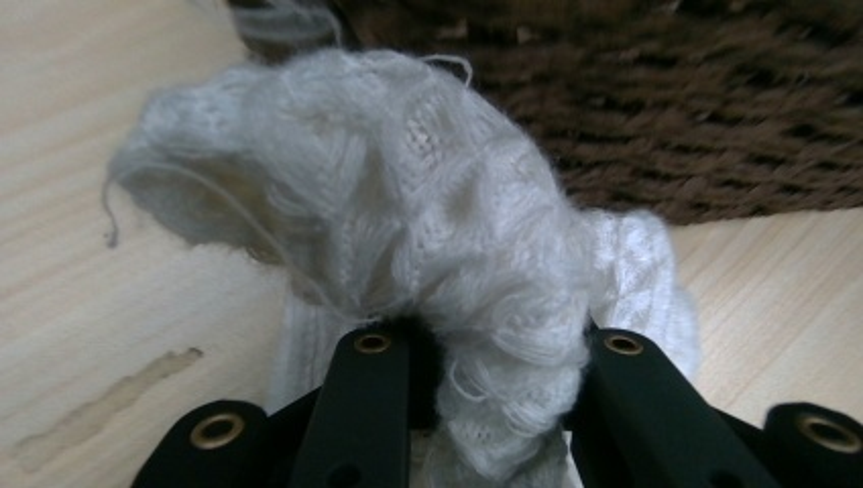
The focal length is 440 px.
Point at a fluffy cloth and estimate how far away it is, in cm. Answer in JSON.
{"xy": [334, 161], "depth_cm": 6.0}
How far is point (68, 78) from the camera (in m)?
0.14
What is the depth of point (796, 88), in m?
0.09
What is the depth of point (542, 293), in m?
0.06
